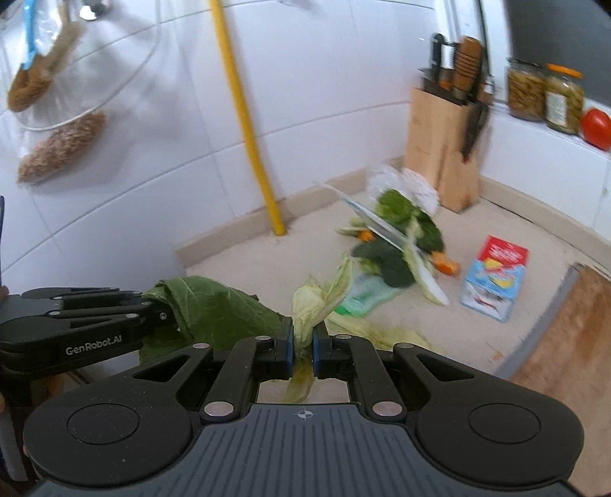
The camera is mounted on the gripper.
the camera and the surface at x=164, y=53 more than 6 in apart?
Options: No | Yes

Yes

what is distance of the surface at x=236, y=109 to the camera
Options: 15.9 in | 70.9 in | 33.6 in | 149.4 in

15.9 in

What depth does the camera see the surface at x=301, y=163 at?
Options: 9.2 in | 20.1 in | 1.9 in | 4.2 in

20.1 in

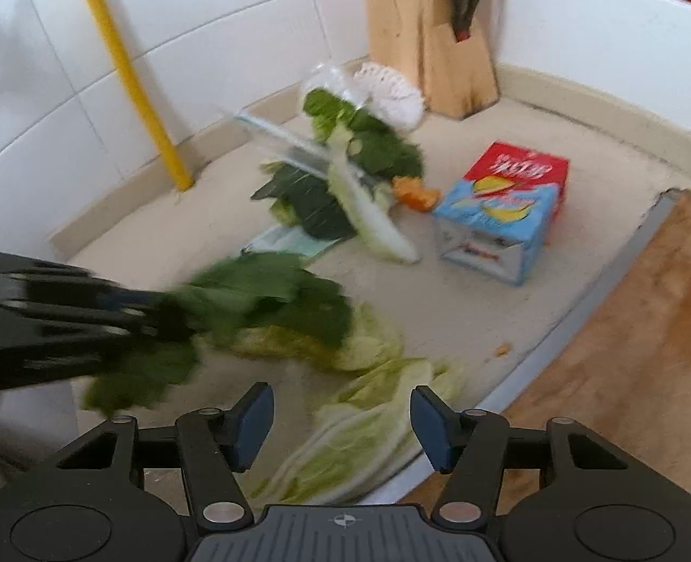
the camera and the surface at x=487, y=100 more than 40 in apart?
Options: Yes | No

No

what is distance of the surface at x=431, y=142 to the camera
Options: 15.0 in | 9.8 in

15.0 in

What depth does the camera see the surface at x=529, y=285 at?
Options: 5.0 in | 9.2 in

9.2 in

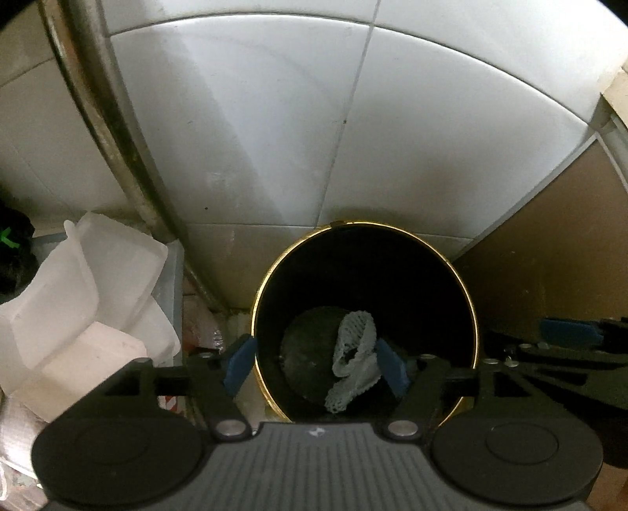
the camera and the surface at x=252, y=229 more than 9.1 in apart?
Options: Yes | No

Yes

what is distance of the surface at x=331, y=24 to the camera
Options: 2.6 in | 8.9 in | 16.5 in | 4.8 in

4.8 in

What depth does the camera see the surface at x=191, y=170 at?
Options: 15.8 in | 9.2 in

9.2 in

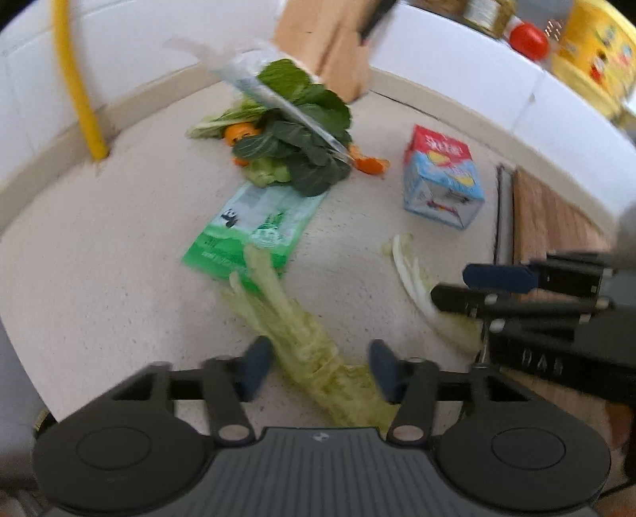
the camera and the surface at x=493, y=344 more than 2 in apart?
Options: No | Yes

Yes

what is distance of the surface at x=150, y=146 to the camera
Options: 39.7 in | 77.2 in | 10.4 in | 20.4 in

10.4 in

What depth does the camera see the surface at x=148, y=222 at?
Options: 4.1 in | 8.1 in

8.1 in

